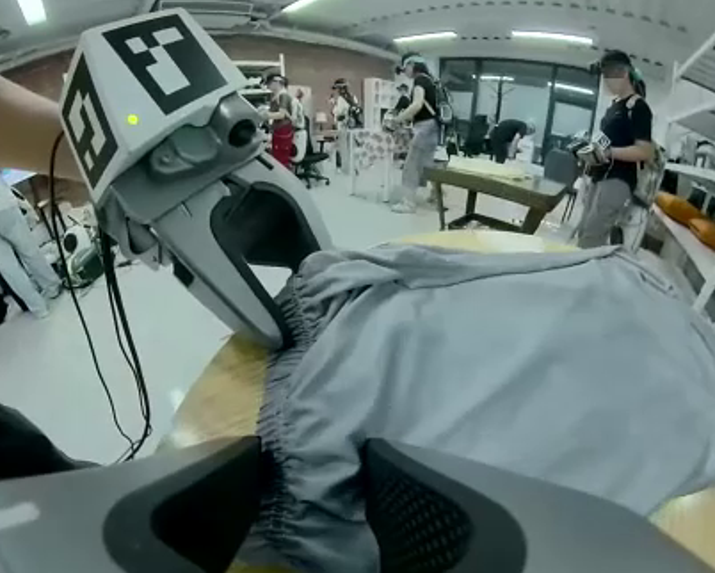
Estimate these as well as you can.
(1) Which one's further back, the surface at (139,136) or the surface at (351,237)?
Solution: The surface at (351,237)
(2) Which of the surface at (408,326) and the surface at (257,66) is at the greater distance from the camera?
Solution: The surface at (257,66)
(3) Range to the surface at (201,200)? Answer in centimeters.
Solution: 12.9 cm
